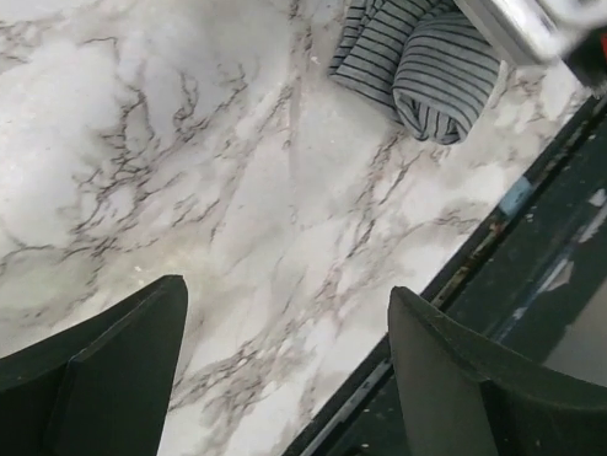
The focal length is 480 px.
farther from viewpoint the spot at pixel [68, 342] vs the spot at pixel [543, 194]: the spot at pixel [543, 194]
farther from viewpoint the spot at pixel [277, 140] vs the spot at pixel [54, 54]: the spot at pixel [277, 140]
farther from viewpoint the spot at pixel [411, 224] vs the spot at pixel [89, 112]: the spot at pixel [411, 224]
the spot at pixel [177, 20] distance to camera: 24.5 cm
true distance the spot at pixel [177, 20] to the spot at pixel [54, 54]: 6.2 cm
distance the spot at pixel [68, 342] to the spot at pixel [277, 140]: 20.4 cm
